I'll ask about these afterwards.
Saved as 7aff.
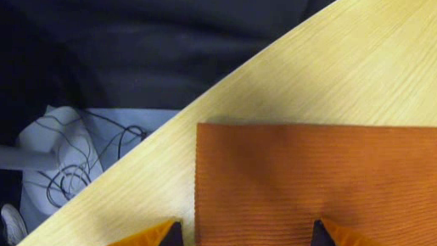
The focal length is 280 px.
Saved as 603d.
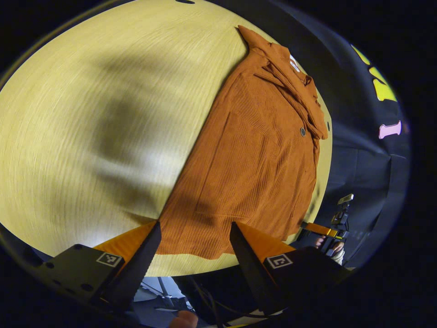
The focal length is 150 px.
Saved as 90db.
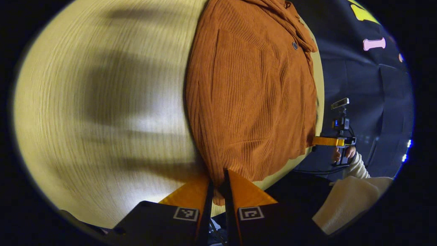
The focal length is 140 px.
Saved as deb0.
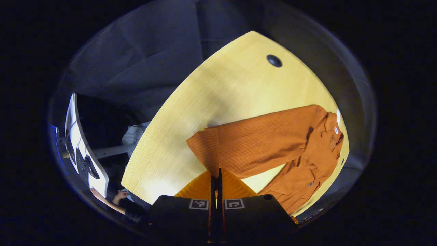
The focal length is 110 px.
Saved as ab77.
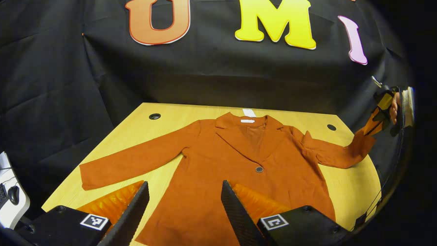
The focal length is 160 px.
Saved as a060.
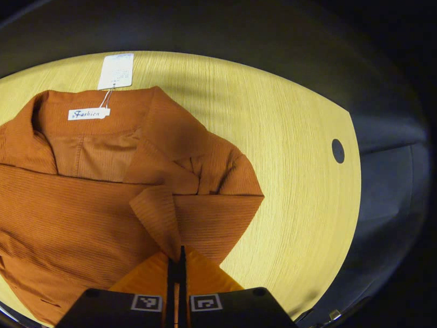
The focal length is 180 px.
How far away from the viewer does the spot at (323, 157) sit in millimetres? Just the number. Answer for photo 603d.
503
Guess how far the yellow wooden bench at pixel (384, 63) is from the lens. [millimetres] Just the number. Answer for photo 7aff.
156
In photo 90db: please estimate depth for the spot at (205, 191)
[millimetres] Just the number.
92
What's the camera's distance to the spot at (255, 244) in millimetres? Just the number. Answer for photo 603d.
97
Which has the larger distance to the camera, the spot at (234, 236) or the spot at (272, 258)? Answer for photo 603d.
spot at (234, 236)
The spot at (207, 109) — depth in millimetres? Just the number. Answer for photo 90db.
109
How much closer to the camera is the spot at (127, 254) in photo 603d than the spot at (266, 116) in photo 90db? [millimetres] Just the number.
102
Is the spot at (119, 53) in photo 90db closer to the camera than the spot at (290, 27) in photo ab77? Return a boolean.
true
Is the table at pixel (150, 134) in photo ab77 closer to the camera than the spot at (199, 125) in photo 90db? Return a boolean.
false
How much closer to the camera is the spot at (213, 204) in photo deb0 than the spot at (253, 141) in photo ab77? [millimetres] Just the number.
459
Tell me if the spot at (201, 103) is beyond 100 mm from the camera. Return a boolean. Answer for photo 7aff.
true
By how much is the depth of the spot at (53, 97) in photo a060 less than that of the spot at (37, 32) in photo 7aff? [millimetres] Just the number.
480
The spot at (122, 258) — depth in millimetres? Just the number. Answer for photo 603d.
55
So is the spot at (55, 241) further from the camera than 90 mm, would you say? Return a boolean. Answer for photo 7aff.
true
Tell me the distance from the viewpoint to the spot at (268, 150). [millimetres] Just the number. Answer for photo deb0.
227
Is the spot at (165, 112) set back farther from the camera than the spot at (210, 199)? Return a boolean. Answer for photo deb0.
true
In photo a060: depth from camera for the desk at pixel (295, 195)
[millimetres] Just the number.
245
